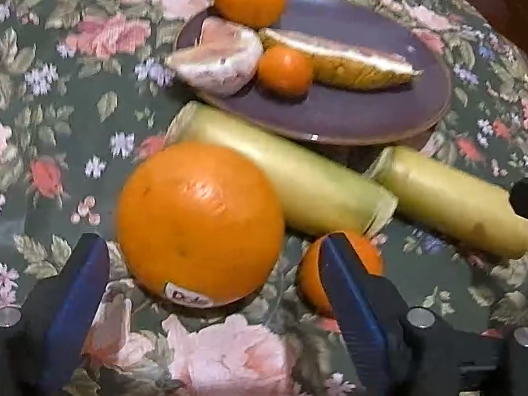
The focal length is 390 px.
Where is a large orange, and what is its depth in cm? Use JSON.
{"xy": [199, 220], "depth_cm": 13.0}
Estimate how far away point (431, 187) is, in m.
0.18
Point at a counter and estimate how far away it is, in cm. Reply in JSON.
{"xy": [13, 88], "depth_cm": 21.4}
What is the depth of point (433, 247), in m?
0.18
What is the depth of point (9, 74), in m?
0.22
